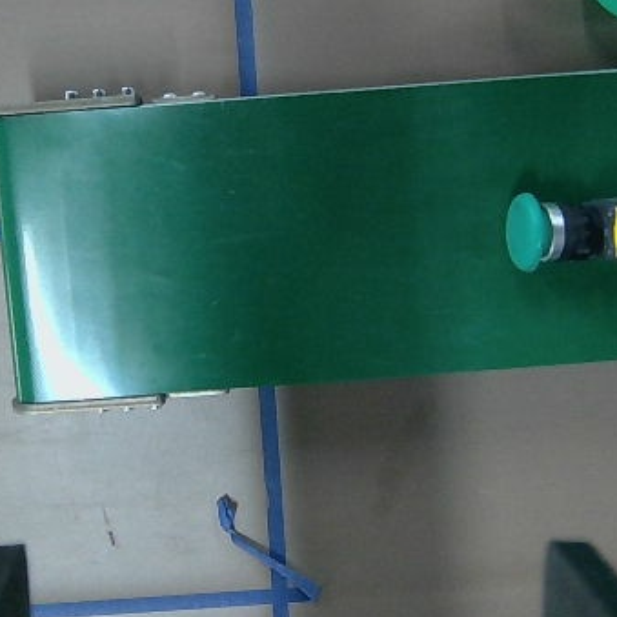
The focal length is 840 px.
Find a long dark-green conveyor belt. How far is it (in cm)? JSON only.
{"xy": [299, 237], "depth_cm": 42.9}
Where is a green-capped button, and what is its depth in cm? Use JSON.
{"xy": [530, 228], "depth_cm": 40.7}
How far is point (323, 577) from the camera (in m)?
0.524
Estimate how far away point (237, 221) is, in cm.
42.8
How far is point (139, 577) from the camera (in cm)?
52.4
